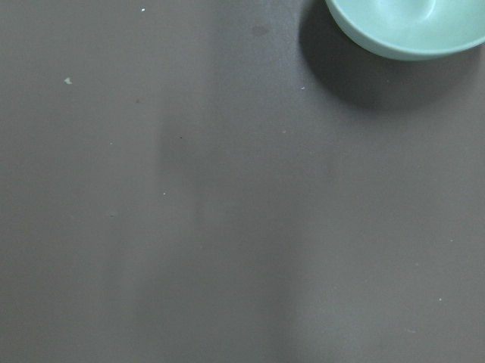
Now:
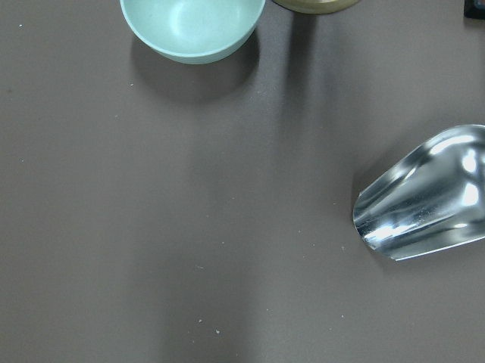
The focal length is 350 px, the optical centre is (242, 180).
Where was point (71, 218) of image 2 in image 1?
[229, 267]
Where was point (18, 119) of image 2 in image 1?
[149, 139]
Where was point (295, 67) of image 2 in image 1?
out of view
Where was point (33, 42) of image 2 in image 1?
[158, 34]
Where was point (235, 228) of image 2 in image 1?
[445, 277]
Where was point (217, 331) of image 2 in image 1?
out of view
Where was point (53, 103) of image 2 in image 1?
[193, 116]
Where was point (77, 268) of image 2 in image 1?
[242, 328]
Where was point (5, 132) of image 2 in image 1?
[134, 157]
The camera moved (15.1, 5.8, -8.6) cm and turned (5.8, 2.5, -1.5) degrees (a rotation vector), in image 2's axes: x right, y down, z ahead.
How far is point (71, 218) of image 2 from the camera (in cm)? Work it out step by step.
Match in image 1: (229, 267)
Lens distortion: small
With the camera's turn undone = (229, 267) rotated by (-5.8, -2.5, 1.5) degrees = (210, 305)
Disparity in x = 210 − 71 = 139 px
Pixels from centre = 210 − 242 = -32 px
Depth = (focal length × move right − pixels from centre × move ahead) ÷ disparity = (350 × 15.1 − (-32) × (-8.6)) ÷ 139 = (5285 − 275.2) ÷ 139 = 5009.8 ÷ 139 = 36.0 cm
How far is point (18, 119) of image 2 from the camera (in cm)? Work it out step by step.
Match in image 1: (149, 139)
Lens distortion: small
With the camera's turn undone = (149, 139) rotated by (-5.8, -2.5, 1.5) degrees = (134, 172)
Disparity in x = 134 − 18 = 116 px
Pixels from centre = 134 − 242 = -108 px
Depth = (focal length × move right − pixels from centre × move ahead) ÷ disparity = (350 × 15.1 − (-108) × (-8.6)) ÷ 116 = (5285 − 928.8) ÷ 116 = 4356.2 ÷ 116 = 37.6 cm
